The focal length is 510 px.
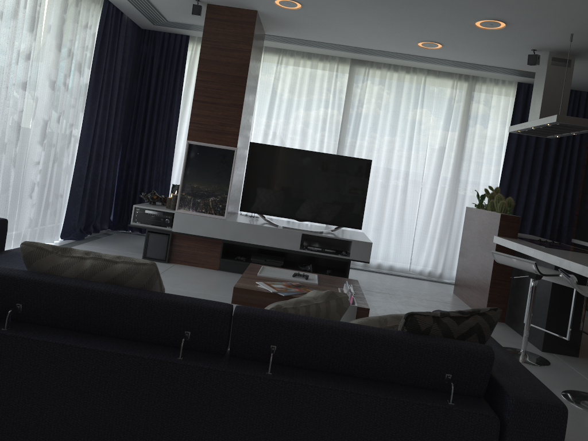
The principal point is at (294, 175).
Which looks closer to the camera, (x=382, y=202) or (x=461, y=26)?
(x=461, y=26)

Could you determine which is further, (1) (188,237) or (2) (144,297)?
(1) (188,237)

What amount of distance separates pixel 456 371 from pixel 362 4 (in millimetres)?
3442

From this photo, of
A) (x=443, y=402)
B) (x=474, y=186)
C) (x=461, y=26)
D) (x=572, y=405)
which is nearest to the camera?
(x=443, y=402)

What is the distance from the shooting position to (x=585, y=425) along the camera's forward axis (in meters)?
2.58

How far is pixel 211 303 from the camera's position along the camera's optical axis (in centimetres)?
160

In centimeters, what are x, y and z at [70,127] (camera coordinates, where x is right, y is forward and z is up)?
(-219, 497, 47)

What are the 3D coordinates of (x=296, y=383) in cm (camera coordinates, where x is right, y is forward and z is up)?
(1, 151, -62)

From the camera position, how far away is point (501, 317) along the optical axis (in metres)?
4.55

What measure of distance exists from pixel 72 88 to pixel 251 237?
2276 mm

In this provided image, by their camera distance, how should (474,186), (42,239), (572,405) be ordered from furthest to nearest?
(474,186) > (42,239) > (572,405)

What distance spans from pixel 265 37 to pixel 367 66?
137 cm

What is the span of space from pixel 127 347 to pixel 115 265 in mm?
261

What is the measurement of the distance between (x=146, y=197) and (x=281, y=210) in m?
1.39

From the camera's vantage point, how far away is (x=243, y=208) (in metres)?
5.07

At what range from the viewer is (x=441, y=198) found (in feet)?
20.7

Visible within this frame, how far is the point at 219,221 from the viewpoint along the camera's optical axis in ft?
16.0

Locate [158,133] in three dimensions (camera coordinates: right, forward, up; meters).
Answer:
(-1.70, 6.36, 0.52)

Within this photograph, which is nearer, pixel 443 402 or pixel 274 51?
pixel 443 402

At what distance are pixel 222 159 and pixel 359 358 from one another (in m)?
3.53

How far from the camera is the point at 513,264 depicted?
3.52m

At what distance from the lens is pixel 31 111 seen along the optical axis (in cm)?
431

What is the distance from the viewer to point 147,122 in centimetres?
634
